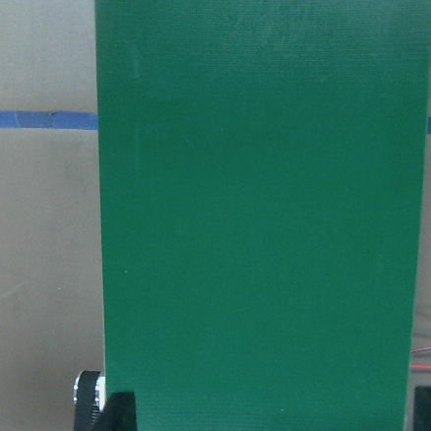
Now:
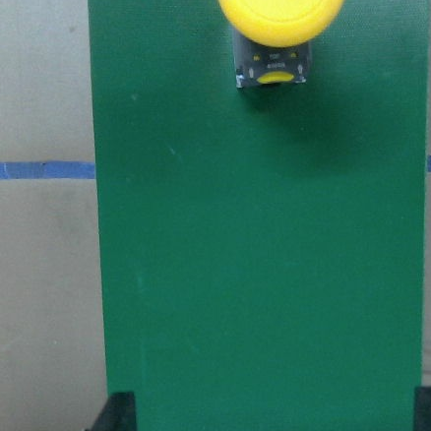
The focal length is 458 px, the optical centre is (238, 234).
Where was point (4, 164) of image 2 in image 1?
[15, 113]
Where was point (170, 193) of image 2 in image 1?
[168, 136]
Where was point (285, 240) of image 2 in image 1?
[279, 188]
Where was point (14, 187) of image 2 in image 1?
[23, 135]
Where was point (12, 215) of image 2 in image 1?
[21, 162]
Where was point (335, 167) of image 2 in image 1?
[331, 116]
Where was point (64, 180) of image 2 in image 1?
[71, 130]
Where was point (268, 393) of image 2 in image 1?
[256, 337]
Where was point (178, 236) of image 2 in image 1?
[174, 180]
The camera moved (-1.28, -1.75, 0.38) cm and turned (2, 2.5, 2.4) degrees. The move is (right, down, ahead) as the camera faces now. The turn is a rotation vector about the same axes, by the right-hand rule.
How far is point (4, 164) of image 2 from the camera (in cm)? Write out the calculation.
In image 1: (15, 113)
Lens distortion: small
Corrected for the turn = (15, 113) rotated by (-2, -2.5, -2.4) degrees = (-13, 137)
Shift in y = 137 - 164 = -27 px
Pixels from centre = 137 - 234 = -97 px
Depth = (focal length * move down - pixels from centre * move ahead) / shift = (458 * (-1.75) - (-97) * 0.38) / (-27) = (-801.5 - (-36.86)) / (-27) = -764.64 / (-27) = 28.3 cm
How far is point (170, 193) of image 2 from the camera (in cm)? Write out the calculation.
In image 1: (168, 136)
Lens distortion: small
Corrected for the turn = (168, 136) rotated by (-2, -2.5, -2.4) degrees = (144, 155)
Shift in y = 155 - 193 = -38 px
Pixels from centre = 155 - 234 = -79 px
Depth = (focal length * move down - pixels from centre * move ahead) / shift = (458 * (-1.75) - (-79) * 0.38) / (-38) = (-801.5 - (-30.02)) / (-38) = -771.48 / (-38) = 20.3 cm
